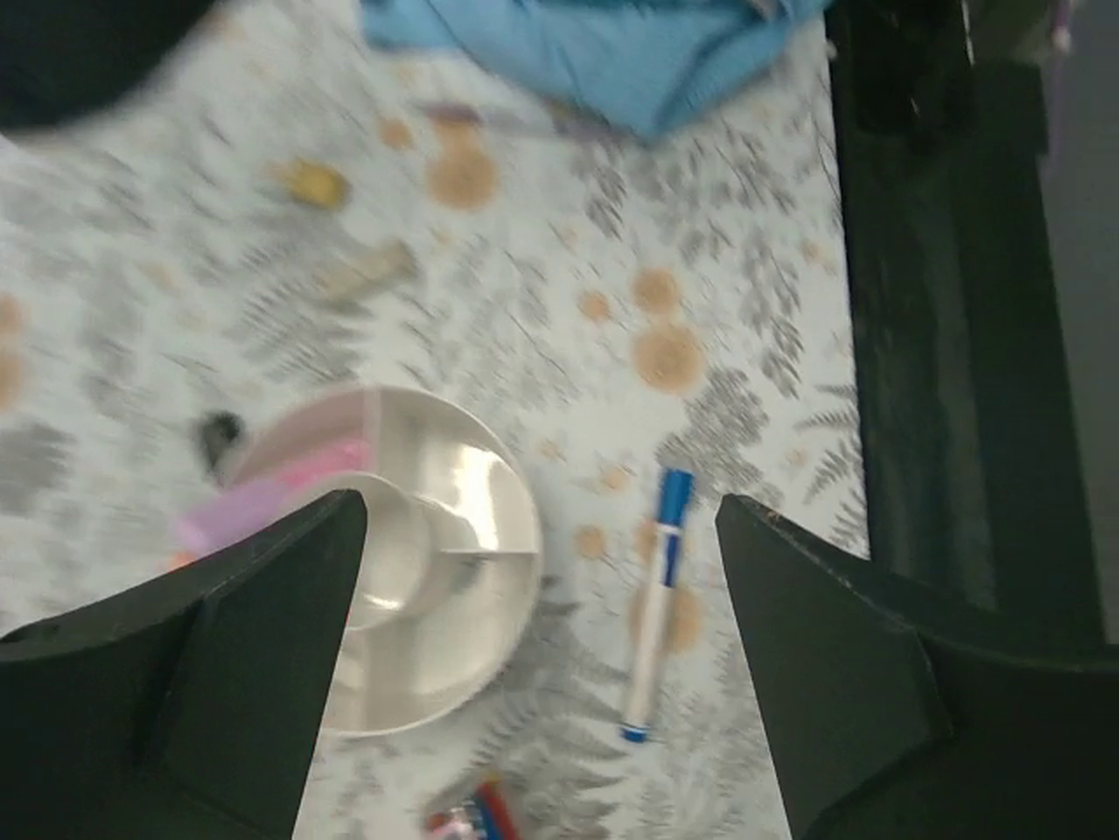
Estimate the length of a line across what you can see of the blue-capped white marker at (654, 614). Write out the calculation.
True span ≈ 14.5 cm
Edge pixels: (633, 741), (679, 470)
Apparent span = √((679 - 633)² + (741 - 470)²) = 275 px
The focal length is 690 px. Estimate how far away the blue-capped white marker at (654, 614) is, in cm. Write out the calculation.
Distance from the camera = focal length × true span / apparent span = 690 × 14.5 / 275 = 36.4 cm
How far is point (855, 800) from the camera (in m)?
0.09
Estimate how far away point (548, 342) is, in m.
0.41
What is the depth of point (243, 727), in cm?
9.3
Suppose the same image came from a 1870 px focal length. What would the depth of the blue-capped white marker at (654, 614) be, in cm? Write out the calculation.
Distance from the camera = focal length × true span / apparent span = 1870 × 14.5 / 275 = 98.6 cm
